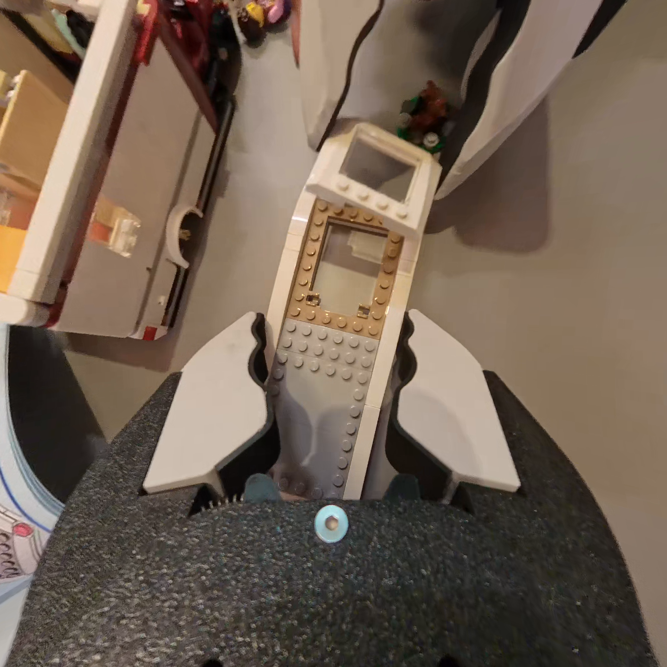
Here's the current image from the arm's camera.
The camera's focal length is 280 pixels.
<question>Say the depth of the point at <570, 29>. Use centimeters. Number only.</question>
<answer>8.6</answer>
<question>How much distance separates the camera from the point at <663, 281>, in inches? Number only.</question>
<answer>5.5</answer>
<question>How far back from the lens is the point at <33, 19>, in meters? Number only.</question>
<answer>0.108</answer>
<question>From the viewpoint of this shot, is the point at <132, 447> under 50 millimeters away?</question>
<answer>no</answer>
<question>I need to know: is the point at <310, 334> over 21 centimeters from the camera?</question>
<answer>no</answer>
